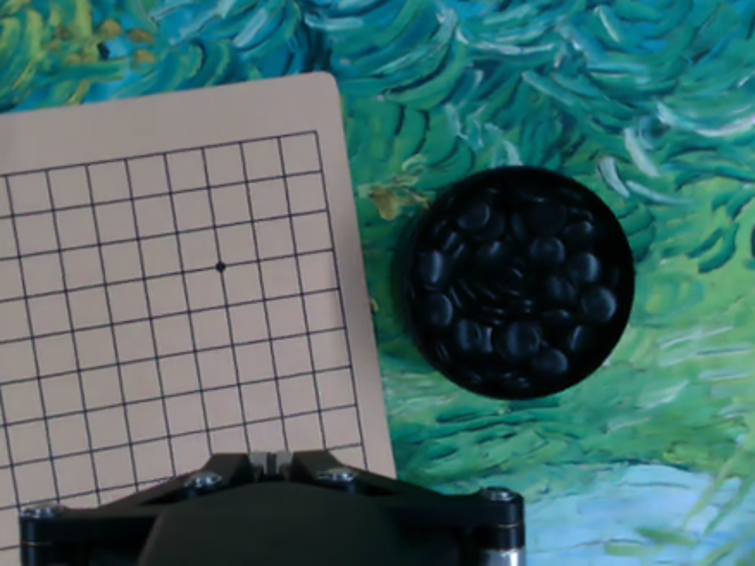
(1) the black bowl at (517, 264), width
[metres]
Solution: 0.132 metres
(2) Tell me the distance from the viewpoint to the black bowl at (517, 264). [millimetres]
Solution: 440 millimetres
